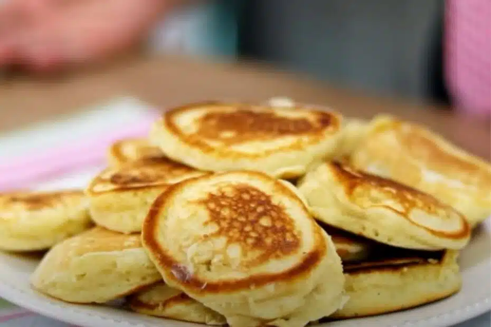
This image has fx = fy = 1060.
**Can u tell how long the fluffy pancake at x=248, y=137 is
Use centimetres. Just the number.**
7.8

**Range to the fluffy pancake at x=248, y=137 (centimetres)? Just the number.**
43.5

